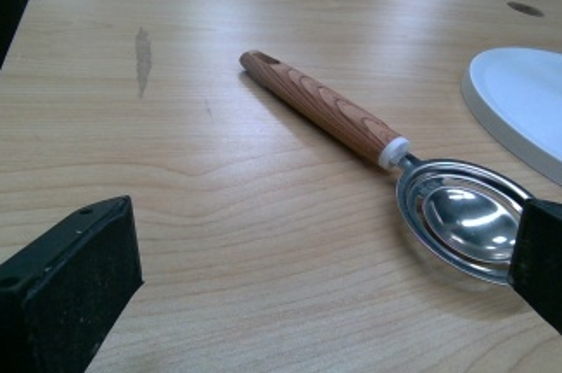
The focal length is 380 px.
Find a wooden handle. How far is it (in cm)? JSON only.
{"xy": [350, 123], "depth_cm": 18.7}
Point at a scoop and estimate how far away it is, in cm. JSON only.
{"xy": [459, 201], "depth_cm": 16.2}
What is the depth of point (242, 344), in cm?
11.9
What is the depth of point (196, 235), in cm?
14.5
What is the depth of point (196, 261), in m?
0.137
